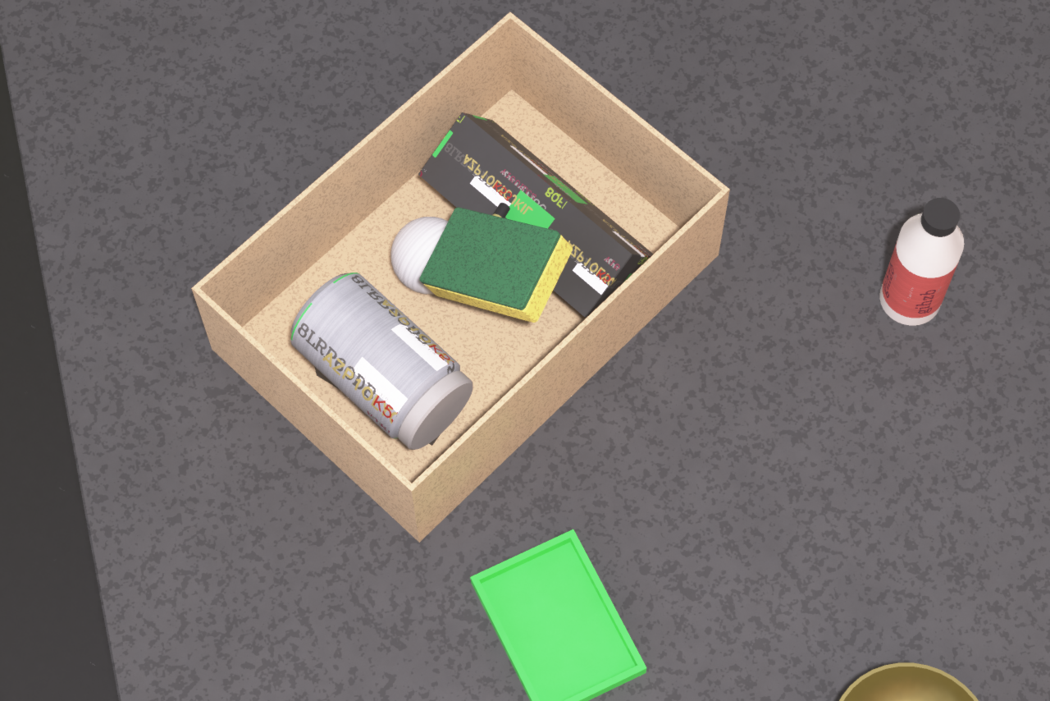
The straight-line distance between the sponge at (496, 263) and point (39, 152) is 0.5 meters.
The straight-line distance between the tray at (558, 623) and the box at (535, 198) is 0.4 meters.
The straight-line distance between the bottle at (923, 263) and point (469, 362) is 0.4 meters.
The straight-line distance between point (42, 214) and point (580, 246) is 0.5 meters.
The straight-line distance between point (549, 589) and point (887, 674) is 0.3 meters.
